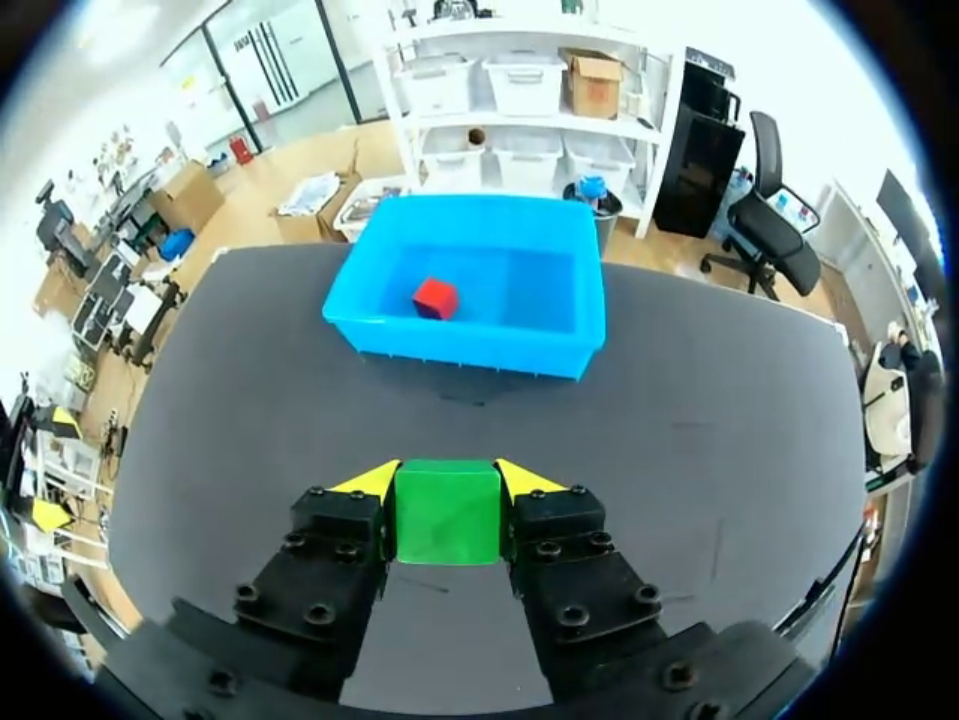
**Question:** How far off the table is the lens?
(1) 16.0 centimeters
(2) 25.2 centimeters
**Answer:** (2)

